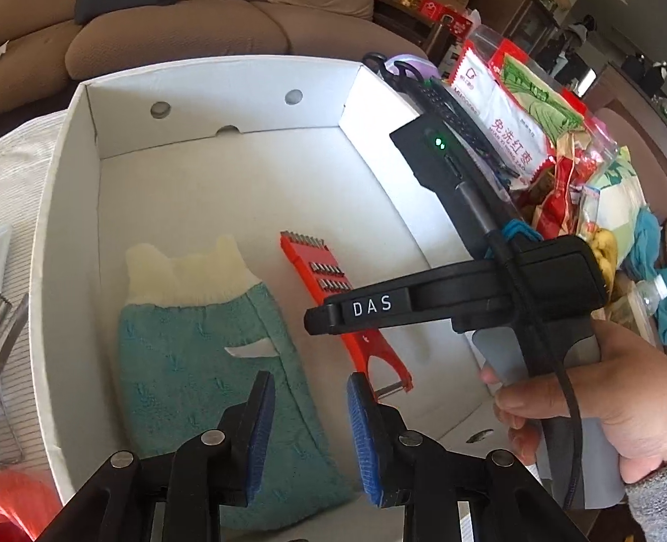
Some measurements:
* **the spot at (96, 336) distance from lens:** 0.159 m
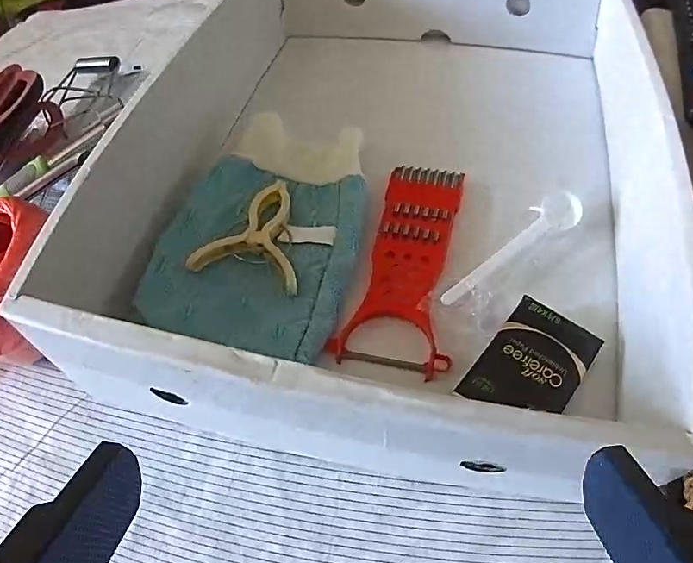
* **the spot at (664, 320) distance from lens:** 0.214 m
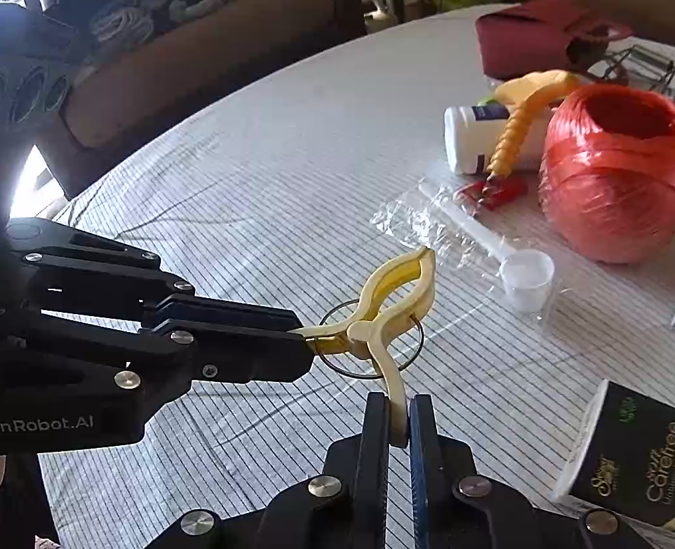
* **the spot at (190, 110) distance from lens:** 0.861 m
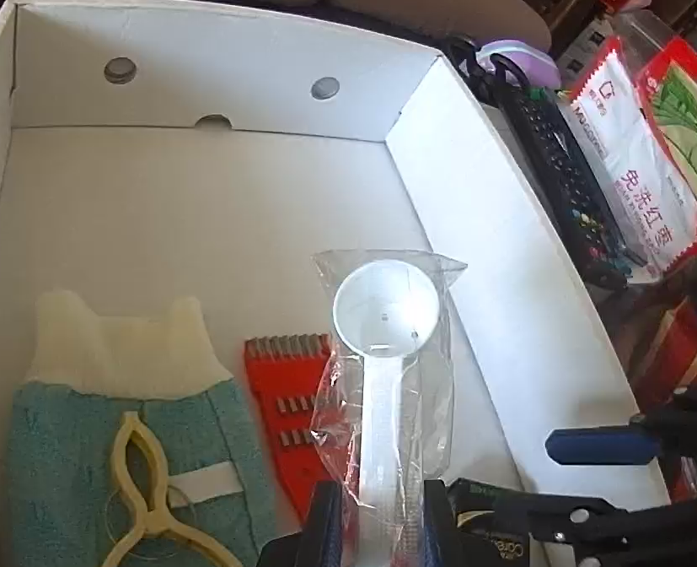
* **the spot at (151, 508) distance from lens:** 0.196 m
